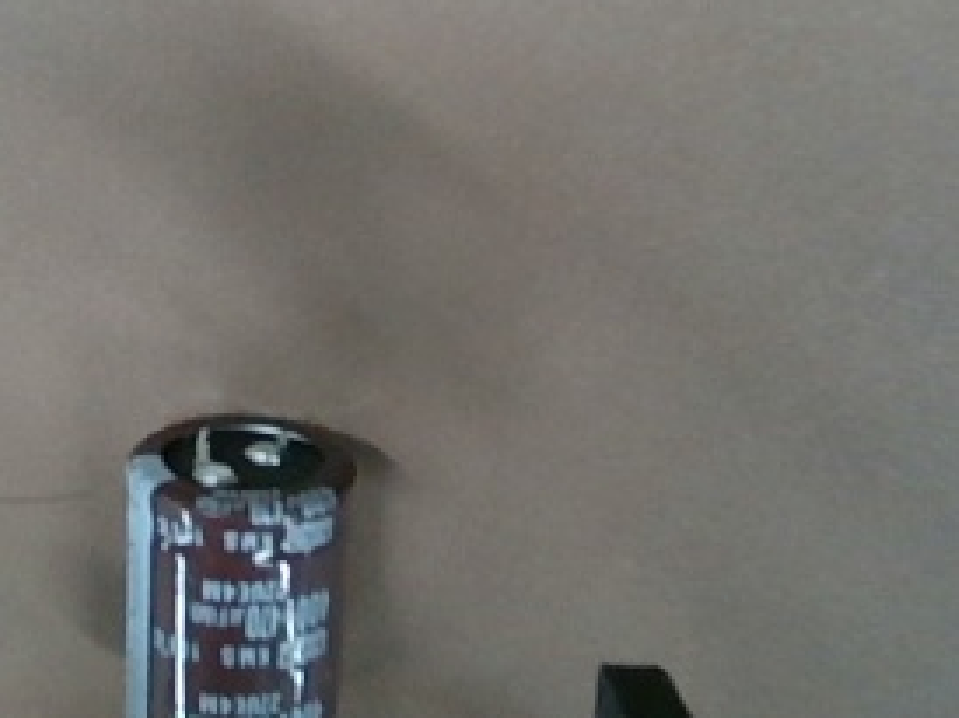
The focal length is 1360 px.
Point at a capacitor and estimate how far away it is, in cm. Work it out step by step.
Position in the image: (236, 618)
Edges: (127, 617), (340, 622)
Apparent size = √((340 − 127)² + (622 − 617)²) = 213 px
Real size ≈ 2.8 cm
Depth = focal length × real size / apparent size = 1360 × 2.8 / 213 = 17.9 cm
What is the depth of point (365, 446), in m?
0.194
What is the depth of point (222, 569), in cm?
17.0
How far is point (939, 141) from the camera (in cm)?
17.1
